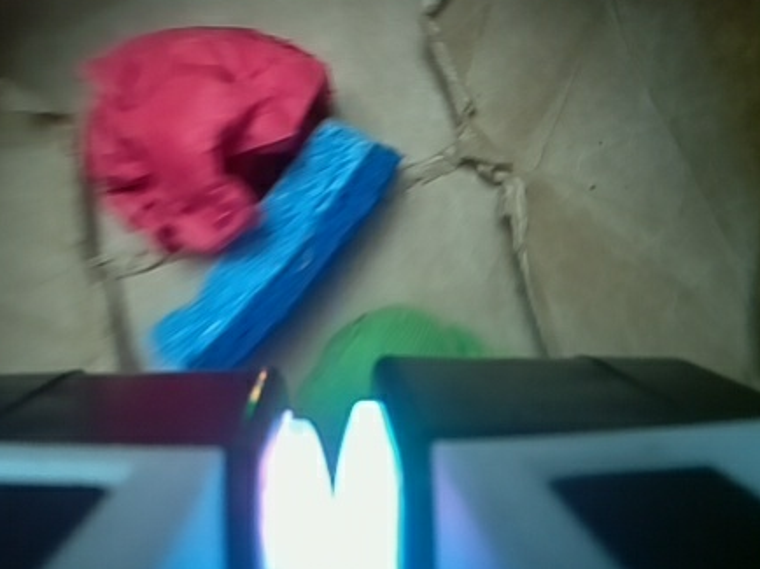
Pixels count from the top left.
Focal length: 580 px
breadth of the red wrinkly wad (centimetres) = 4.8
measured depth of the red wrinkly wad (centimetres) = 11.5
